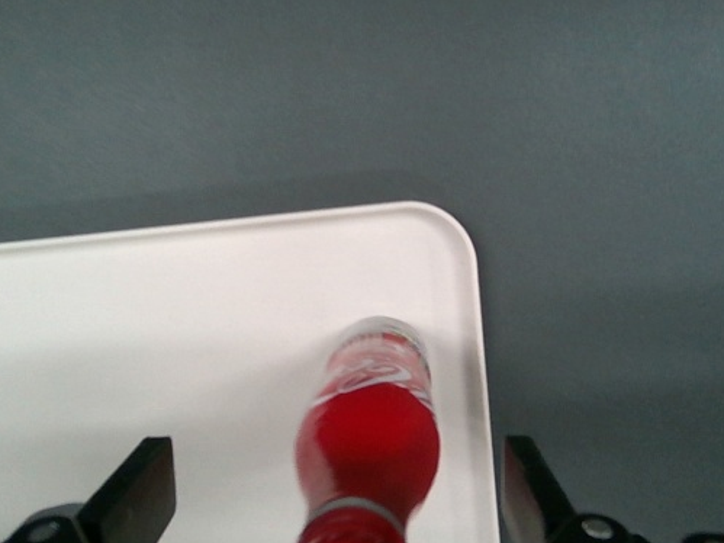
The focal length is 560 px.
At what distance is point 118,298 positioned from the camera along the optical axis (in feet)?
1.057

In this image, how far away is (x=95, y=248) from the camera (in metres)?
0.320

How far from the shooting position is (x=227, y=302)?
0.318 meters

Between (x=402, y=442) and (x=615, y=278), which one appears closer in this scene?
(x=402, y=442)

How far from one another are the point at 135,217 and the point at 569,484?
0.954 ft

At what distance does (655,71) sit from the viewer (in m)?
0.293

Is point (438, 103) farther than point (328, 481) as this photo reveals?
Yes

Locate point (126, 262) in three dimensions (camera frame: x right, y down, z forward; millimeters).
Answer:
(-134, -6, 319)

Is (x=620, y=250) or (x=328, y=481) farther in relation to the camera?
(x=620, y=250)

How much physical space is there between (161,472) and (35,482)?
25.8 cm

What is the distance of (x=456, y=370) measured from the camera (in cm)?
31.3

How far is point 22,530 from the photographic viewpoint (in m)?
0.101

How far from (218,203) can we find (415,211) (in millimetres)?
111

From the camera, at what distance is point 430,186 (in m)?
0.307

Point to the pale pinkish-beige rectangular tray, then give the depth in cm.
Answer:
(115, 341), 32.5 cm

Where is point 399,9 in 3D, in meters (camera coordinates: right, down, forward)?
(0.020, -0.142, 0.298)

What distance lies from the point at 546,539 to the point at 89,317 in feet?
0.965

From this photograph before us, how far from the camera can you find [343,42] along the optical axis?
30.1 centimetres
